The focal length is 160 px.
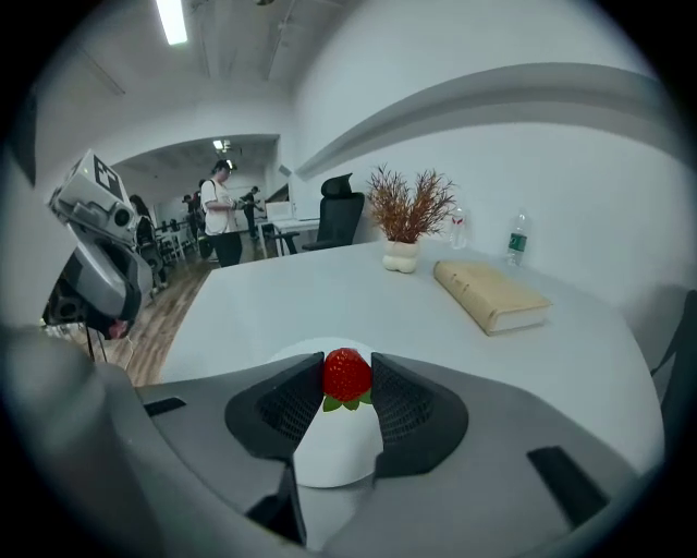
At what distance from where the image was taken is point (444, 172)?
0.653 m

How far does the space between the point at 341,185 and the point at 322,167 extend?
0.831 m

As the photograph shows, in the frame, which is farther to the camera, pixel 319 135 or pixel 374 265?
pixel 319 135

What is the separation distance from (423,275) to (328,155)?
1670mm

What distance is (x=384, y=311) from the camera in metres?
0.269

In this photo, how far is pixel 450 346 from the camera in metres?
0.187

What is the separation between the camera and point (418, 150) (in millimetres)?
727

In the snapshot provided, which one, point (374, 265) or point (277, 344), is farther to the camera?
point (374, 265)

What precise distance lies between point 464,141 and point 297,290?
0.907m

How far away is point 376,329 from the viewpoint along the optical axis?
0.747 feet

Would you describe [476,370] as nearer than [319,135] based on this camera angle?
Yes

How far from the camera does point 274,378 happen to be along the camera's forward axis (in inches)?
2.44

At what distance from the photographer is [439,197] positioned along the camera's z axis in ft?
1.052

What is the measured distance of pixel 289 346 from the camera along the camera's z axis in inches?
7.78

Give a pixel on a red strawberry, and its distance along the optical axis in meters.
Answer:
[345, 376], 0.097 meters

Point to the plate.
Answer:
(328, 458)

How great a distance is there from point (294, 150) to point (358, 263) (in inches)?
100.31

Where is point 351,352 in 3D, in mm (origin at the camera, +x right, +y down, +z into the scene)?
(1, 51, 104)

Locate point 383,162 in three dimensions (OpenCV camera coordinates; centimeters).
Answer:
(23.2, -75.0, 95.6)

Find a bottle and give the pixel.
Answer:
(517, 238)
